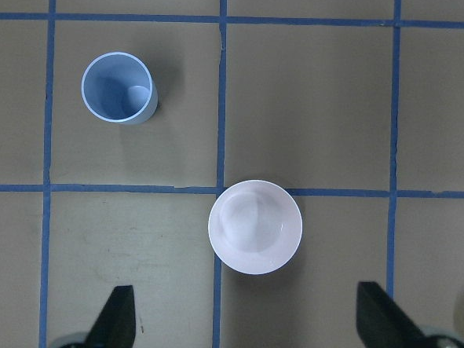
Centering the claw on the cup at column 119, row 92 means moving it 14.6 centimeters to the left and 11.2 centimeters up.
The gripper's remaining advance to be level with the cup at column 119, row 92 is 35.3 centimeters.
